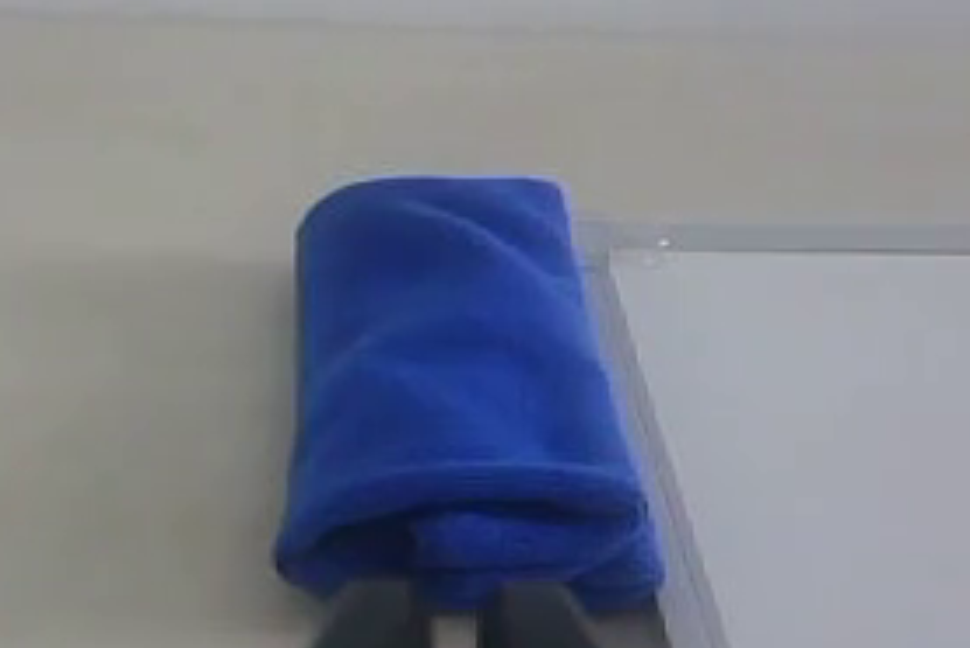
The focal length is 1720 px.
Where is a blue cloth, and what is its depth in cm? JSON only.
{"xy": [460, 446], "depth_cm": 39.4}
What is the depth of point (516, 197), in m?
0.504
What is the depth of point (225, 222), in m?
0.554
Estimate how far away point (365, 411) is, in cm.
41.0
